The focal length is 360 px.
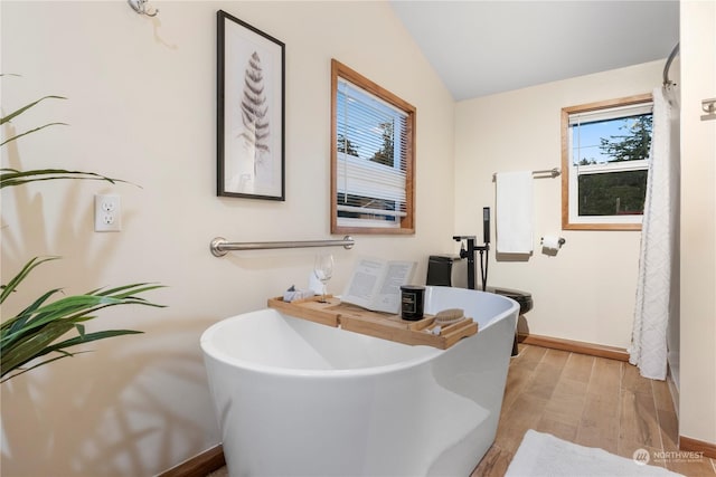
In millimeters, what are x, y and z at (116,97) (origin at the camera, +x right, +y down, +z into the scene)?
(-804, -470, 1193)

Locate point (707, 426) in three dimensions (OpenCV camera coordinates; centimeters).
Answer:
(151, 81, 155)

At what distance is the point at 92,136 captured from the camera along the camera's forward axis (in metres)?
1.14

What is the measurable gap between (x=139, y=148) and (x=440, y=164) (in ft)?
8.26

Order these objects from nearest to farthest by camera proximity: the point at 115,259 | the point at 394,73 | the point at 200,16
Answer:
1. the point at 115,259
2. the point at 200,16
3. the point at 394,73

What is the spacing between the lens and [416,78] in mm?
2869

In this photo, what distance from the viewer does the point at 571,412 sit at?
6.35ft

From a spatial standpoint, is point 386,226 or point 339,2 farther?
point 386,226

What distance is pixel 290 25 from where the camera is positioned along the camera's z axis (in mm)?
1798

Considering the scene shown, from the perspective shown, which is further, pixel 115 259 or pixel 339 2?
pixel 339 2

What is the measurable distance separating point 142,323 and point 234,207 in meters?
0.57

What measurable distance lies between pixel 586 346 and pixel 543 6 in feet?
8.16

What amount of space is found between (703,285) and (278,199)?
1.92m

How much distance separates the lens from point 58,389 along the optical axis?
108cm

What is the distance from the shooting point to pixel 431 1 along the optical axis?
2.45 metres

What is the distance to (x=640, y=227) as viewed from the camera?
104 inches

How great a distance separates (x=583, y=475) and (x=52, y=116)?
7.40 ft

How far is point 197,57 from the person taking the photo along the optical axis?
141cm

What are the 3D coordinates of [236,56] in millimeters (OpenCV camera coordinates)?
(-517, -777, 1524)

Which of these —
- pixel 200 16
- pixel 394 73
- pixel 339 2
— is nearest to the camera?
pixel 200 16

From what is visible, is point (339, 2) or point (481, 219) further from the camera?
point (481, 219)

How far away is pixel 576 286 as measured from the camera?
2.89m

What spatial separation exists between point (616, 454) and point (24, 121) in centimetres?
251
